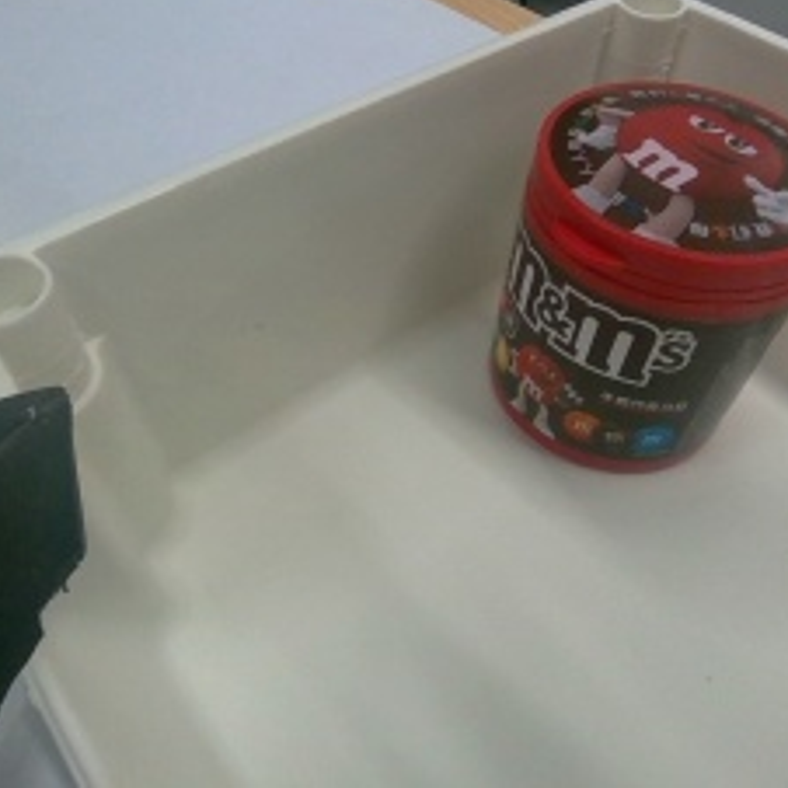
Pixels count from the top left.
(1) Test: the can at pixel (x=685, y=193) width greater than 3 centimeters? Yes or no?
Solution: Yes
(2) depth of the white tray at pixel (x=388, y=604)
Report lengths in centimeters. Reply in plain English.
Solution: The estimated depth of the white tray at pixel (x=388, y=604) from the camera is 17 centimeters.
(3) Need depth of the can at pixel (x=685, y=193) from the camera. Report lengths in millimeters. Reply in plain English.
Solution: Looking through the camera, the can at pixel (x=685, y=193) is about 148 millimeters away.
